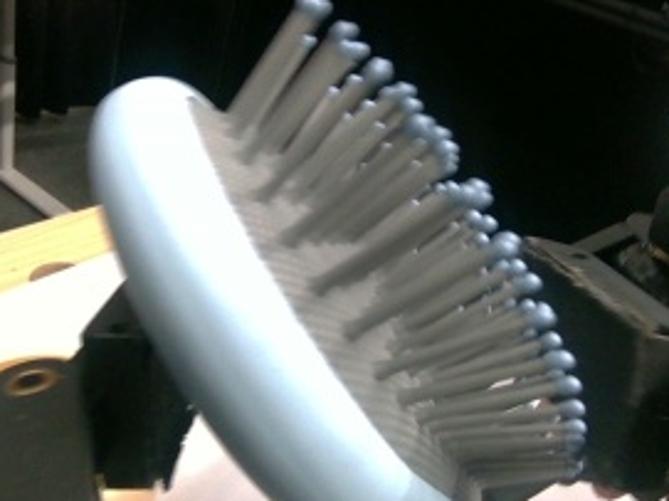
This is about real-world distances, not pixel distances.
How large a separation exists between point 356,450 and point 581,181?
1263 millimetres

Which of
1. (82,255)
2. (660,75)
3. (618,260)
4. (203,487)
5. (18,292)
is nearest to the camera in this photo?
(618,260)

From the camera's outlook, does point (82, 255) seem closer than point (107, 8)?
Yes

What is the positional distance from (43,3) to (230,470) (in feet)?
6.76

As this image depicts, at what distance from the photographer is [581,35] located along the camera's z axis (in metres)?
1.10

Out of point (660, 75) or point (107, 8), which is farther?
point (107, 8)

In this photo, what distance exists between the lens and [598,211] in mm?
1187

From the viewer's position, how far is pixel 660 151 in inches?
43.25

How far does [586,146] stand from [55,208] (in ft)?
4.75

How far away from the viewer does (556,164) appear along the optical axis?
1.21 metres

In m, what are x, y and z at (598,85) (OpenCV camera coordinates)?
(0.546, -0.343, 1.118)

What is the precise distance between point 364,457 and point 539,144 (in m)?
1.26

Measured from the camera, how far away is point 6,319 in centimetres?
37.5

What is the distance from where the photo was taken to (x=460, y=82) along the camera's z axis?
124.5cm

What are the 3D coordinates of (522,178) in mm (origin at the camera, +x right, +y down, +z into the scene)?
(431, -165, 1247)

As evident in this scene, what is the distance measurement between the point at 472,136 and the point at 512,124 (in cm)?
9.1

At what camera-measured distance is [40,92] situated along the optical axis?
6.593ft

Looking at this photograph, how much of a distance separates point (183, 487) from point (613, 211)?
3.686 feet

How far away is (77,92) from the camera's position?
7.048ft

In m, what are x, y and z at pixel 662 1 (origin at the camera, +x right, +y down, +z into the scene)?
(0.629, -0.479, 1.035)

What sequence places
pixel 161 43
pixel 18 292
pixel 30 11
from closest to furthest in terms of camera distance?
pixel 18 292
pixel 161 43
pixel 30 11

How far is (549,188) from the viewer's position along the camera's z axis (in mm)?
1228

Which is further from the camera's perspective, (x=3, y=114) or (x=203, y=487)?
(x=3, y=114)
